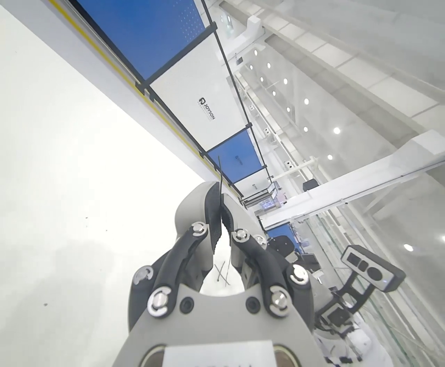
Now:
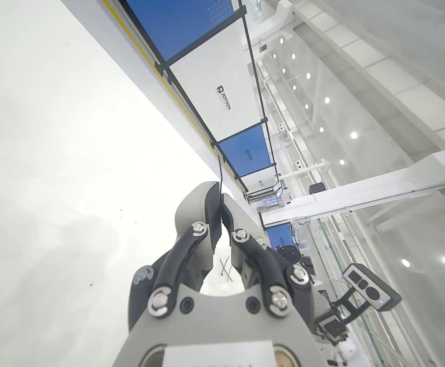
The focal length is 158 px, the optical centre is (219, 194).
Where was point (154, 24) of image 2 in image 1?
[130, 47]
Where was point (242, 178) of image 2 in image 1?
[235, 184]
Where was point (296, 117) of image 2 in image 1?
[280, 120]
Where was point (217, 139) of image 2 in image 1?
[206, 149]
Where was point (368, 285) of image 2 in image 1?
[369, 265]
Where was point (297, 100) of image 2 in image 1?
[278, 105]
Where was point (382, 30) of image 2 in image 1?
[348, 28]
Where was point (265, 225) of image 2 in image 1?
[264, 228]
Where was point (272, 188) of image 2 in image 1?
[267, 190]
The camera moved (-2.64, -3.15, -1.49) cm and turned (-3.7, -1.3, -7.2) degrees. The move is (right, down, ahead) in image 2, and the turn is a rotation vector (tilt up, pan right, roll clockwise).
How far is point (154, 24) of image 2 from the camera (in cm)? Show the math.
In image 1: (130, 47)
Lens distortion: too large to triangulate
Depth by eye ≈ 154.0 cm
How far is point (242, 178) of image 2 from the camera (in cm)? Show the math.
In image 1: (235, 184)
Lens distortion: small
Corrected for the turn = (235, 184) rotated by (3.7, 1.3, 7.2) degrees = (241, 176)
Parallax in y = 176 - 178 = -2 px, too small to triangulate
Depth by eye ≈ 352.3 cm
